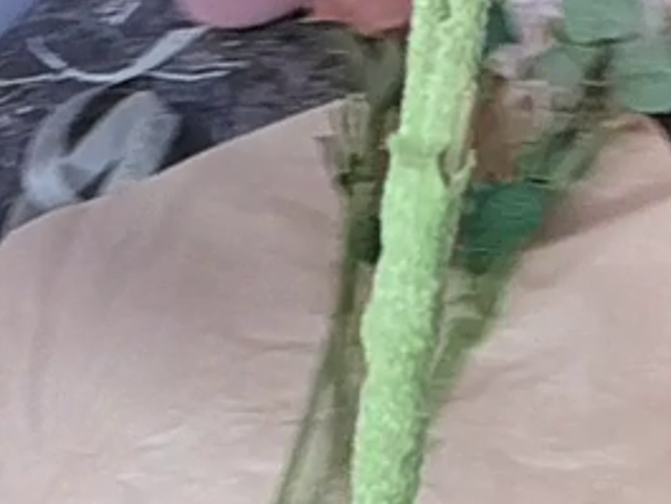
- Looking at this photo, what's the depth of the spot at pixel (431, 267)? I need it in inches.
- 3.2in.
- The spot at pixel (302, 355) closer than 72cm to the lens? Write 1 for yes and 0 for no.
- 1
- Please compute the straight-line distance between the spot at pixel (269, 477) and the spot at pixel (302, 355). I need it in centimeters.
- 5.4cm.
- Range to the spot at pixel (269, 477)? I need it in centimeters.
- 31.8cm.
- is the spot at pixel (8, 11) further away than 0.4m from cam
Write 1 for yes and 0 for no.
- 1
